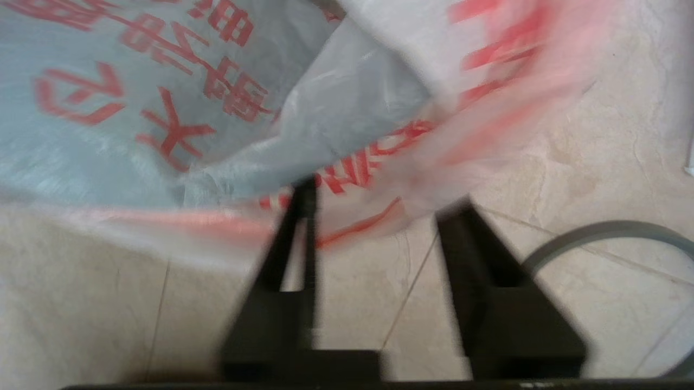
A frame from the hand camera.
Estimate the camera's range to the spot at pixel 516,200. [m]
The depth of the spot at pixel 516,200 is 0.390 meters.

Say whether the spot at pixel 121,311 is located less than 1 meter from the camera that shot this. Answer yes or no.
yes

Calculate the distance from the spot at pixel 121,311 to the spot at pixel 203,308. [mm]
The Euclidean distance from the spot at pixel 121,311 to the spot at pixel 203,308 measures 119 millimeters.

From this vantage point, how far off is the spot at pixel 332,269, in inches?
The z-distance from the camera to the spot at pixel 332,269 is 15.7 inches.

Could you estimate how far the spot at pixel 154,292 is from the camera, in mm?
The range from the camera to the spot at pixel 154,292 is 434 millimeters.

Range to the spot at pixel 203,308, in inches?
The spot at pixel 203,308 lies at roughly 17.1 inches from the camera.

